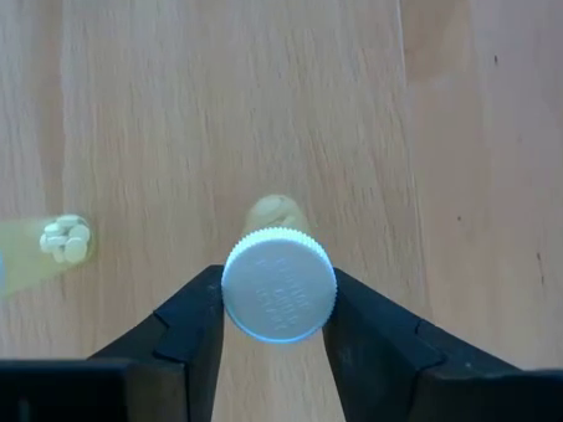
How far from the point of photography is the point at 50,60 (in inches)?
6.31

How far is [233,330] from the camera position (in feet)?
0.539

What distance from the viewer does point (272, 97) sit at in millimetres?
154

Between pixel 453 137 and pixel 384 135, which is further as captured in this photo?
pixel 453 137

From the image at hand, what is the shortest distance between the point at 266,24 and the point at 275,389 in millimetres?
145

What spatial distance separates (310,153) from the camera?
0.510 feet

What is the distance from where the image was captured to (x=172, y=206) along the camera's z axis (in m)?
0.162

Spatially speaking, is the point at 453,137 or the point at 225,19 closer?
the point at 225,19

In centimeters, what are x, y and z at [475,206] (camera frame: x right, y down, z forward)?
(13.3, -0.3, 29.4)

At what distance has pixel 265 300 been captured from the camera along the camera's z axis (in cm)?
9.2

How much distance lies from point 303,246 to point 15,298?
153 mm

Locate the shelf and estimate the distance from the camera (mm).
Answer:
(213, 114), 157 mm

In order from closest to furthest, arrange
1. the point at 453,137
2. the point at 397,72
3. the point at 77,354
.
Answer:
the point at 397,72
the point at 77,354
the point at 453,137

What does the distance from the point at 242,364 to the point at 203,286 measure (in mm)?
90

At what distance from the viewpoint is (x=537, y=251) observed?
29.3 cm

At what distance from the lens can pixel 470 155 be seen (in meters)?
0.290

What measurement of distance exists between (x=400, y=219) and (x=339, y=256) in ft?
0.086

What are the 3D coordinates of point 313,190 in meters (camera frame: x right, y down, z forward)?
(0.012, -0.008, 0.156)
